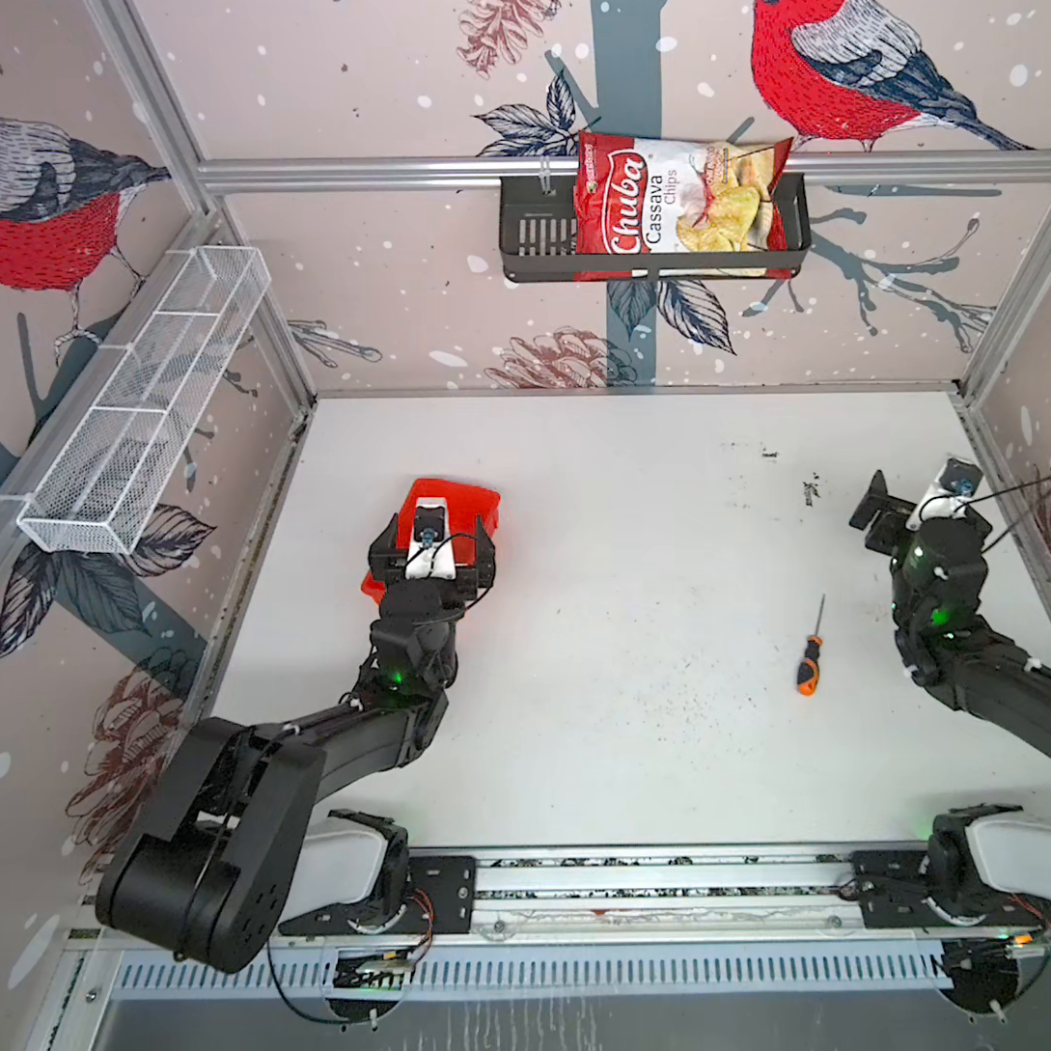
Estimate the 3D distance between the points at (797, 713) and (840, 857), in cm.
15.9
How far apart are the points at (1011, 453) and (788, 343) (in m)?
0.410
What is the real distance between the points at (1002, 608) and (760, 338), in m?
0.550
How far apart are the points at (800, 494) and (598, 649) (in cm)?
41.1
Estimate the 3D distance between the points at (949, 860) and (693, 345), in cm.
81.4
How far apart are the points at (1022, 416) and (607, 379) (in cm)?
69.0
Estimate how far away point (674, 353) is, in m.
1.222
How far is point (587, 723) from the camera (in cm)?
87.1
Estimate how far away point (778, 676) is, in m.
0.911
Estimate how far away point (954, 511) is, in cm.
73.4
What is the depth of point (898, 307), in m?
1.158
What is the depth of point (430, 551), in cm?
71.7
